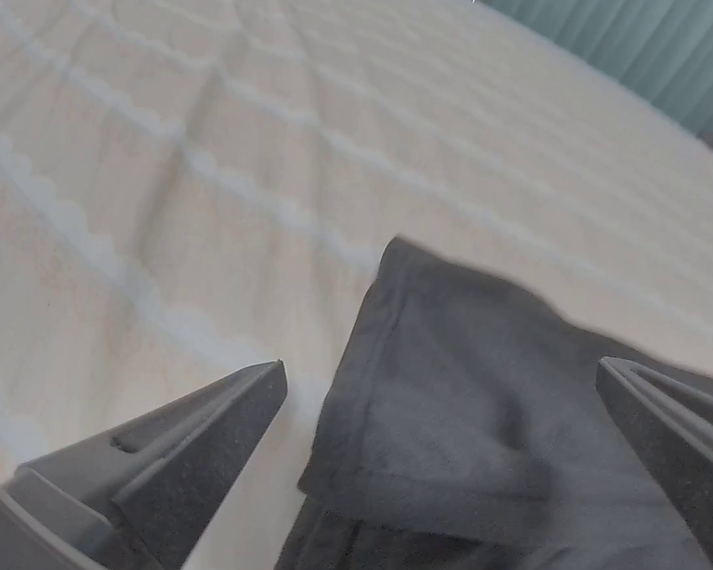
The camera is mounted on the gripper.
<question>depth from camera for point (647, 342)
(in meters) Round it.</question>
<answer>About 0.18 m</answer>
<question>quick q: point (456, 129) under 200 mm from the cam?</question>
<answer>No</answer>
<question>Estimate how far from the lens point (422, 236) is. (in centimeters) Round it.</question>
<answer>About 19 cm</answer>
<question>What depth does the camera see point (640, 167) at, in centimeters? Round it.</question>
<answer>About 37 cm</answer>
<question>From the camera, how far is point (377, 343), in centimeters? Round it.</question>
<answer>About 14 cm</answer>
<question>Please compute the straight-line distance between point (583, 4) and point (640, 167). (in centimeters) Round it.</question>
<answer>About 118 cm</answer>
